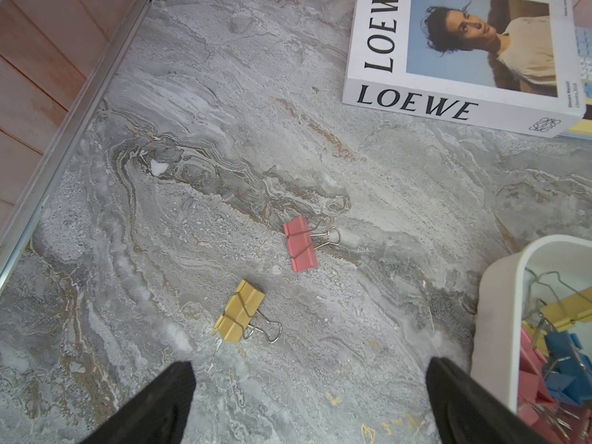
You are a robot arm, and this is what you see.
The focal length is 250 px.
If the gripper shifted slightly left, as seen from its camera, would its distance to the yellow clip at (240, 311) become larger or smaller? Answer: smaller
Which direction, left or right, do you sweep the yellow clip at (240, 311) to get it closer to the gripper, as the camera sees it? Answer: right
